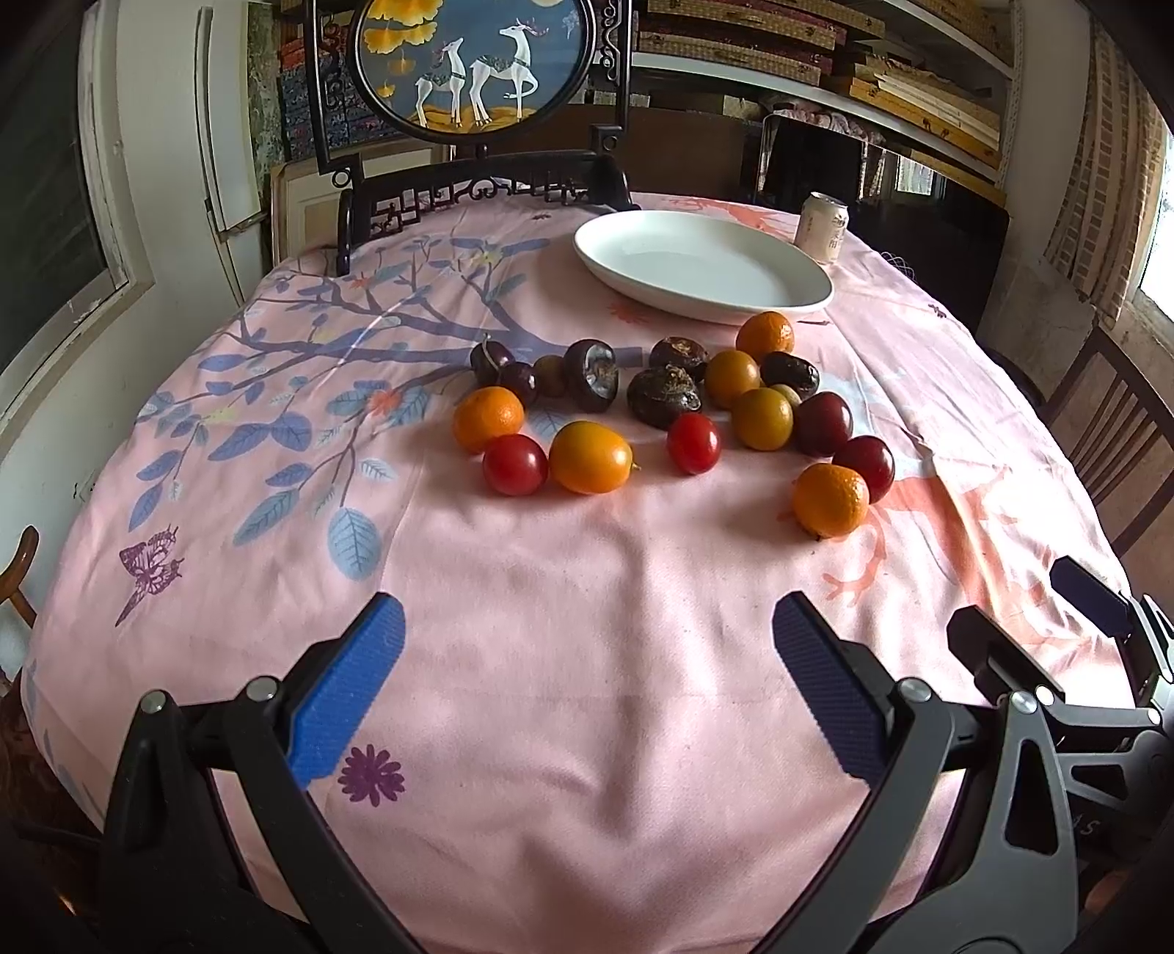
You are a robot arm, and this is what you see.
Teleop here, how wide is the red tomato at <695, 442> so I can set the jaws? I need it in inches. 1.2 in.
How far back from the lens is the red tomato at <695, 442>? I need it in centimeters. 22.5 cm.
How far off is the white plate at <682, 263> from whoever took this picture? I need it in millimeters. 425 mm.
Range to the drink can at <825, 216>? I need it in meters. 0.452 m.
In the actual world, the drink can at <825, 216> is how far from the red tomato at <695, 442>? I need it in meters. 0.454 m.
